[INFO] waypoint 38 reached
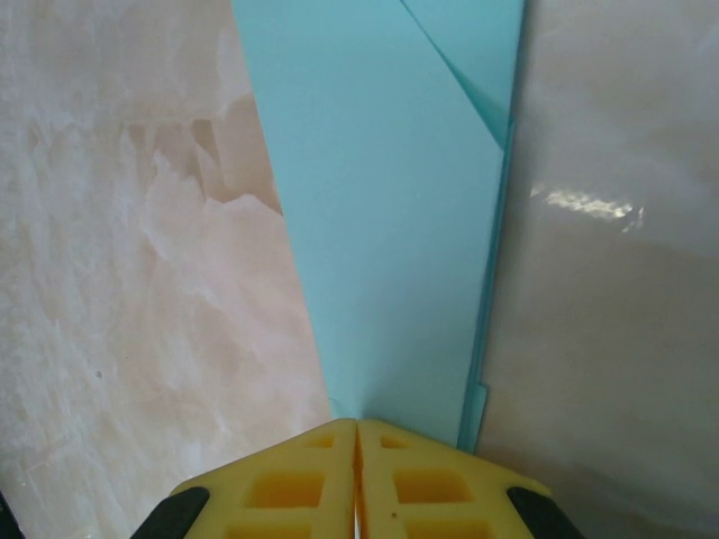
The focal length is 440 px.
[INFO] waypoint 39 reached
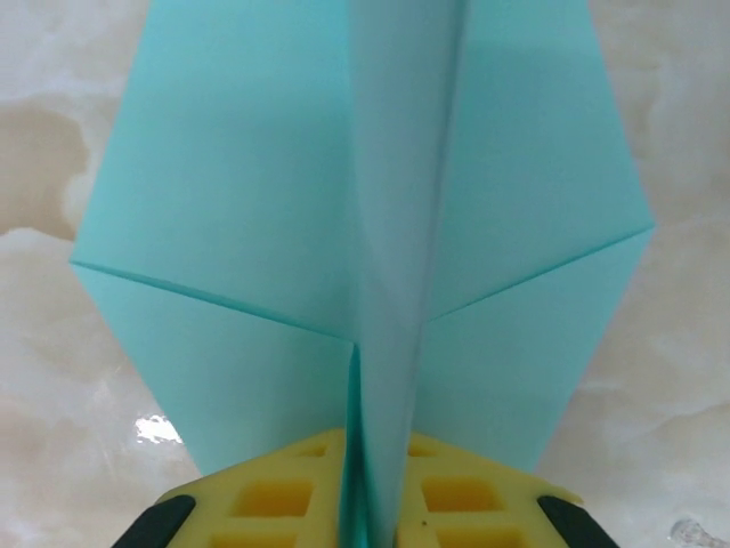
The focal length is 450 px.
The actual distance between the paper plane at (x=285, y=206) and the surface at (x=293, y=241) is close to 0.7 cm.
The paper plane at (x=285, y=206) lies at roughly 8.2 cm from the camera.
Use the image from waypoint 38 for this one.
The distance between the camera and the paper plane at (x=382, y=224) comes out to 8.2 cm.
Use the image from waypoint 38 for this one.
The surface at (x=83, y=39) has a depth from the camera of 14.9 cm.
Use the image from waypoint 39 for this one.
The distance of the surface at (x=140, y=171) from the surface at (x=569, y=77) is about 7.9 cm.
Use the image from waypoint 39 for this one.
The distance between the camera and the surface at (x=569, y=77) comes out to 8.0 cm.
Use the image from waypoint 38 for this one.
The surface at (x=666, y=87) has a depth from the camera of 5.4 cm.
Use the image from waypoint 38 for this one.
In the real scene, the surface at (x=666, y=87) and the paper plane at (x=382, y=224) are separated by 4.6 cm, point to point.
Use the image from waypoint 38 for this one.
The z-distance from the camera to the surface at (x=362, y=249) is 8.6 cm.
